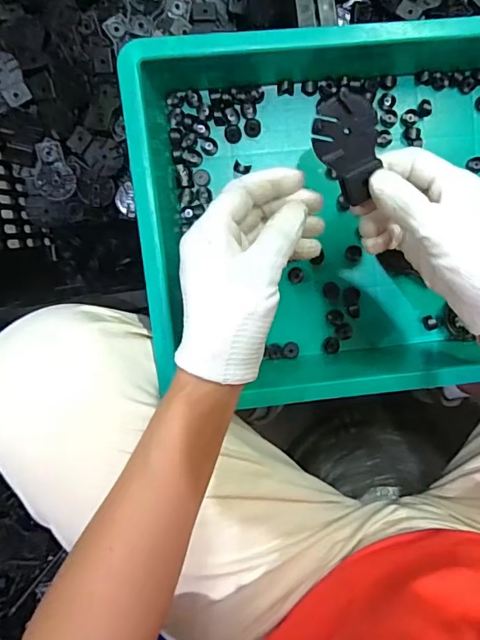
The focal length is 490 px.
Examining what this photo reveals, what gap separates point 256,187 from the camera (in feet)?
0.95

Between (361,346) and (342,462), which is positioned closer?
(361,346)

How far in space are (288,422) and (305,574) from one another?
344mm

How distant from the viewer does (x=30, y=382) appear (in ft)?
1.17

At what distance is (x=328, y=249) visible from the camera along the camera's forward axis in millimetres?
419

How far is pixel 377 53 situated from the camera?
1.255 ft

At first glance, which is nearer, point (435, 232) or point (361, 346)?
point (435, 232)

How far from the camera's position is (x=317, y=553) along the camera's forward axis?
16.94 inches

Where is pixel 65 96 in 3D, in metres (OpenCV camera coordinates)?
(-0.183, -0.240, 0.537)

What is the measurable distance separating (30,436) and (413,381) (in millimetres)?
273

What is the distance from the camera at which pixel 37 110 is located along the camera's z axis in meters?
0.54

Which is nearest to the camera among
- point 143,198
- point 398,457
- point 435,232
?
point 435,232

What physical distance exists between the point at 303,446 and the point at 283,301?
373 millimetres

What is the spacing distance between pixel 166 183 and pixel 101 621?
29.7 cm

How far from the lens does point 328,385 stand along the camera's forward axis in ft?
1.23

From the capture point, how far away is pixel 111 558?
11.52 inches

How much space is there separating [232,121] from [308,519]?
34.9 centimetres

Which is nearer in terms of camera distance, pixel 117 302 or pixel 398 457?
pixel 117 302

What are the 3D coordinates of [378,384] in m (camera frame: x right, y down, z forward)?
(0.109, 0.049, 0.372)

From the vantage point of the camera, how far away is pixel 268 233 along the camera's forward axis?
0.29m

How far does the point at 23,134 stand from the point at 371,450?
0.56 meters

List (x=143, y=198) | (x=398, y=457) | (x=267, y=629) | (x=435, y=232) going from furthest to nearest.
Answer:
(x=398, y=457)
(x=267, y=629)
(x=143, y=198)
(x=435, y=232)

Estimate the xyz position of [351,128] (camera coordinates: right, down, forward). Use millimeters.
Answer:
(65, -112, 271)
